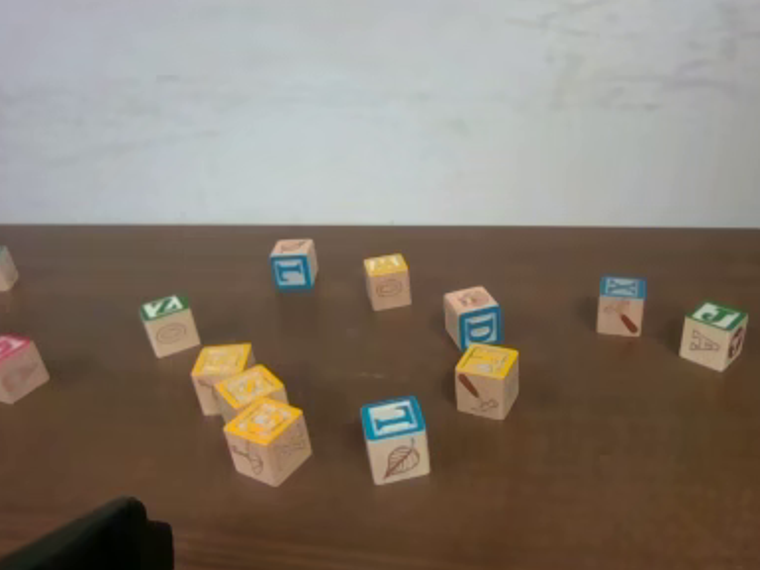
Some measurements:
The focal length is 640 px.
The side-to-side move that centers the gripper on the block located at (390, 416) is 4.1 cm to the left.
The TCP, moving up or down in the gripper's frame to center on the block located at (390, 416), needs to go 12.2 cm down.
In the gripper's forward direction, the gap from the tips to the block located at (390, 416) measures 20.9 cm.
